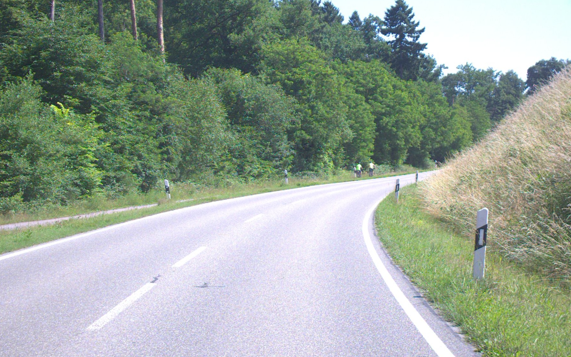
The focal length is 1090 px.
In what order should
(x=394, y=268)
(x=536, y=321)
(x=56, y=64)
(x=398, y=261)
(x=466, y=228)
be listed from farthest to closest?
(x=56, y=64), (x=466, y=228), (x=398, y=261), (x=394, y=268), (x=536, y=321)

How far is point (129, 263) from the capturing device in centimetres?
1672

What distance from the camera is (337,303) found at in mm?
11986

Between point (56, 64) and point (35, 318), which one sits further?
point (56, 64)

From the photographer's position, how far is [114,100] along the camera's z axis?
5739 centimetres

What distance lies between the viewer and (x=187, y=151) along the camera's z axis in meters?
66.4

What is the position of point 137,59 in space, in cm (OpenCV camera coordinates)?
(-825, -655, 6073)

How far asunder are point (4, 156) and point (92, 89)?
13.1m

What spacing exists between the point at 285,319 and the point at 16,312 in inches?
110

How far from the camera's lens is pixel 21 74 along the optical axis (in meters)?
56.9

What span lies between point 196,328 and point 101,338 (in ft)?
3.30

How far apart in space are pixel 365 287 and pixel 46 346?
542 cm

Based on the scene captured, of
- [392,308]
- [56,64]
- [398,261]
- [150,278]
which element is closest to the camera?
[392,308]

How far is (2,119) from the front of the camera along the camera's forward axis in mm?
45253

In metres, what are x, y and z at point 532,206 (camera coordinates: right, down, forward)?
(4.29, 0.48, 18.99)

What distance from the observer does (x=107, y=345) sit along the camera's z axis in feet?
30.2

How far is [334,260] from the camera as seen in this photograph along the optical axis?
1738cm

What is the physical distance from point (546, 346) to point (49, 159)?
38.2 meters

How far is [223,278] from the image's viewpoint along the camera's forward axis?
1464 centimetres

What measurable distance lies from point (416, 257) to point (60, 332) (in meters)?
8.08

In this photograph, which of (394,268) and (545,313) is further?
(394,268)

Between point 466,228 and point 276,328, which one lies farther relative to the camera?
point 466,228

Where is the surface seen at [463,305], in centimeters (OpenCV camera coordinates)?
(177, 126, 1090)
